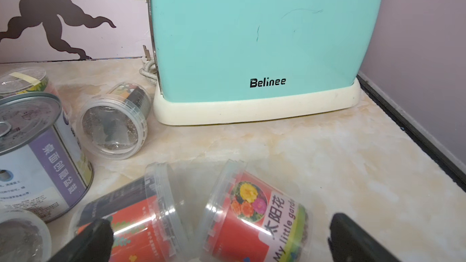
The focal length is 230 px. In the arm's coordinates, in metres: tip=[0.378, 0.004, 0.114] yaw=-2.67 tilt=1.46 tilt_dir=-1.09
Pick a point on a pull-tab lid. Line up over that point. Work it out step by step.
Pull-tab lid: pixel (0, 127)
Going straight down, the gripper lands: below the image
Gap right in the image ≈ -0.178 m
Gap up in the image ≈ 0.086 m
Image right, in the arm's axes = (cos(yaw), sin(yaw)) = (cos(-2.67), sin(-2.67)) = (-0.891, -0.454)
Image up, in the arm's axes = (-sin(yaw), cos(yaw)) = (0.454, -0.891)
Move = gap right · image right + gap up · image up = -0.178 · (-0.891, -0.454) + 0.086 · (0.454, -0.891) = (0.198, 0.004) m
New position = tip + move = (0.378, 0.004) + (0.198, 0.004) = (0.576, 0.008) m
Length of the move = √(0.198² + 0.004²) = 0.198 m
Lined up before the move (within 0.02 m)? 0.198 ≥ 0.02, so no
